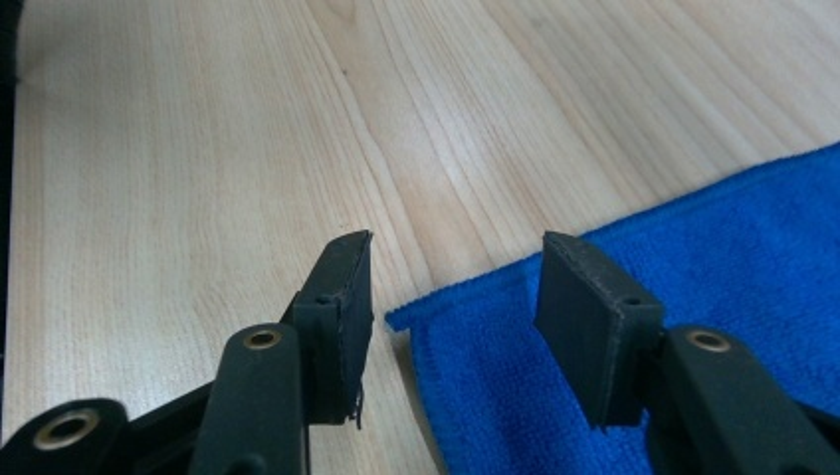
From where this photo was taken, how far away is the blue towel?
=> Approx. 129 millimeters
